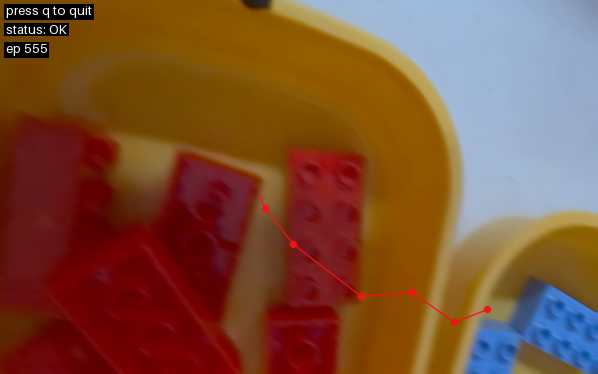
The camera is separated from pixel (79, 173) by 20.0 cm.
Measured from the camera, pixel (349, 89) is 21.6 cm away.
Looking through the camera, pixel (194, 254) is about 21.2 cm away.
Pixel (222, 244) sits 21.3 cm from the camera.
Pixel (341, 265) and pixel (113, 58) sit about 11.4 cm from each other.
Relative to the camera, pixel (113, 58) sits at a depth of 22.6 cm.
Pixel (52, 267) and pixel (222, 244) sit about 5.5 cm from each other.
